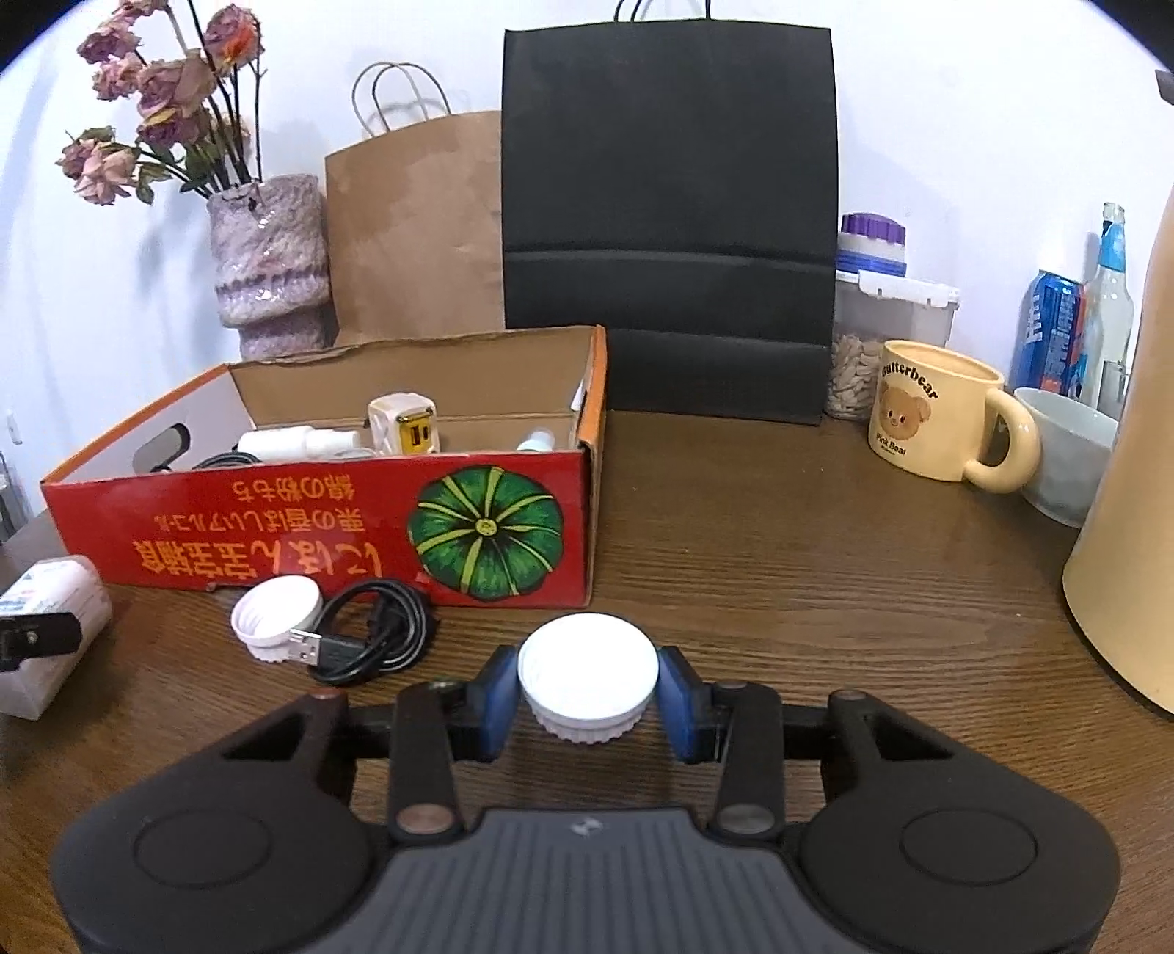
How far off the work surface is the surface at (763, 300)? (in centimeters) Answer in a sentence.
Its height is 9.3cm.
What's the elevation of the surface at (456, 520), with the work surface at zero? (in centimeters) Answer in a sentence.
It's 4.4cm up.
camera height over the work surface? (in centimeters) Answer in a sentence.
The camera is at 14.4cm.
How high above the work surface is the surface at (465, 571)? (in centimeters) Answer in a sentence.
It's 2.1cm up.
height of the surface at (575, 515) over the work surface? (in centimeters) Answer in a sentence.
Its height is 4.6cm.
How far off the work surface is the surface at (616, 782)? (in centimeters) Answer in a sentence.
Its height is 0.0cm.
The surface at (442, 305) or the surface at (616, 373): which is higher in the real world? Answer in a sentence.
The surface at (442, 305) is higher.
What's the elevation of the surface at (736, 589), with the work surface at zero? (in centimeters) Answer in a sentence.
Its height is 0.0cm.
